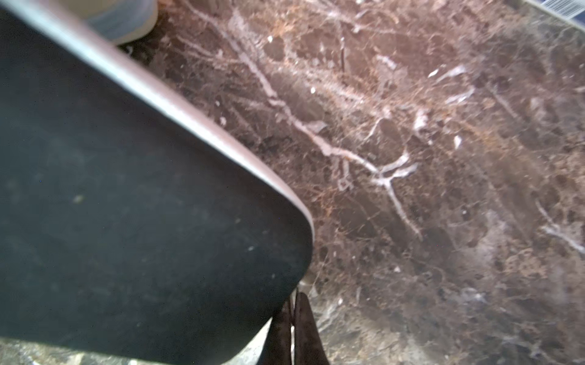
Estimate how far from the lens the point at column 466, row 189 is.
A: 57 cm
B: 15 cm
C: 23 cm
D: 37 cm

B

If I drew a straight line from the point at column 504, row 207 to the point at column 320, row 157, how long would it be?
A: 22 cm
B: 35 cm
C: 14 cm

C

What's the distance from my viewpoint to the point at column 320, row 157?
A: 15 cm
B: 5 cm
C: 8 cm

A

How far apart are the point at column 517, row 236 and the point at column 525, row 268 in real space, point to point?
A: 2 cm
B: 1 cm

A

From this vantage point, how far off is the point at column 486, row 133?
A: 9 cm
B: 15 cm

B

